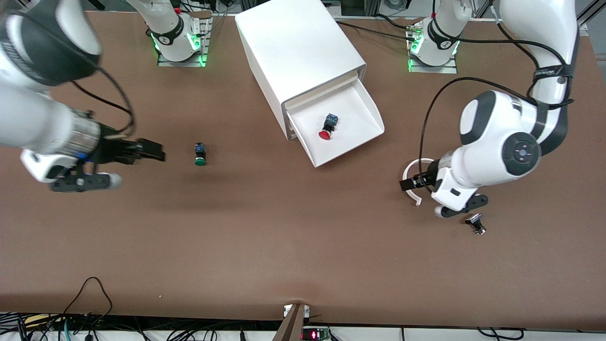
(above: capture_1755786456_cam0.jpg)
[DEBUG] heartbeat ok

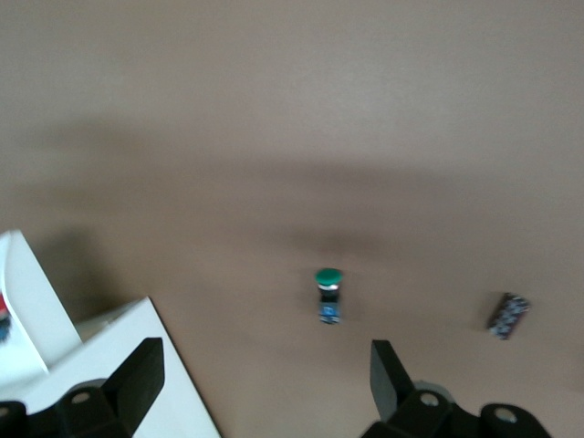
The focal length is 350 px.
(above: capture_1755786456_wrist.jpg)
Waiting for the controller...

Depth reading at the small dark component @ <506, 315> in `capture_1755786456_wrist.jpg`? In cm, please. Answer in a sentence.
The small dark component @ <506, 315> in `capture_1755786456_wrist.jpg` appears at a camera distance of 48.9cm.

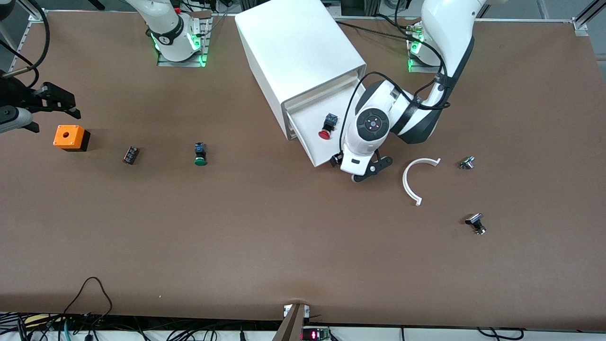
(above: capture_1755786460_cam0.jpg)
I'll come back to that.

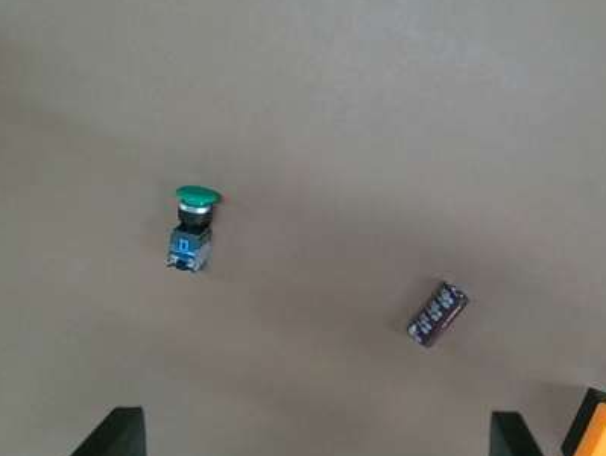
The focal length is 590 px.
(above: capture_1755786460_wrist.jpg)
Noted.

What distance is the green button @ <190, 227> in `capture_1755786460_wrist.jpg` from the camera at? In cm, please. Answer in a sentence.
By my estimate, the green button @ <190, 227> in `capture_1755786460_wrist.jpg` is 57.8cm from the camera.

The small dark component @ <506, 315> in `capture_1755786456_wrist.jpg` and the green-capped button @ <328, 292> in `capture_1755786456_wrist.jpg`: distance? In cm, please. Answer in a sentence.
Taking depth into account, the small dark component @ <506, 315> in `capture_1755786456_wrist.jpg` and the green-capped button @ <328, 292> in `capture_1755786456_wrist.jpg` are 25.1cm apart.

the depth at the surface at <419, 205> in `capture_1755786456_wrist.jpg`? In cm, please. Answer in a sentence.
The surface at <419, 205> in `capture_1755786456_wrist.jpg` has a depth from the camera of 49.6cm.

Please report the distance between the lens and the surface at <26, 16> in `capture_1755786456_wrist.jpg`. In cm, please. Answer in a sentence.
By my estimate, the surface at <26, 16> in `capture_1755786456_wrist.jpg` is 53.5cm from the camera.

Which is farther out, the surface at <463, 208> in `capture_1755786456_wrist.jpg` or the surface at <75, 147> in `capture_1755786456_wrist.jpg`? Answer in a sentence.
Looking at the surface at <463, 208> in `capture_1755786456_wrist.jpg` and the surface at <75, 147> in `capture_1755786456_wrist.jpg`, the one further back is the surface at <75, 147> in `capture_1755786456_wrist.jpg`.

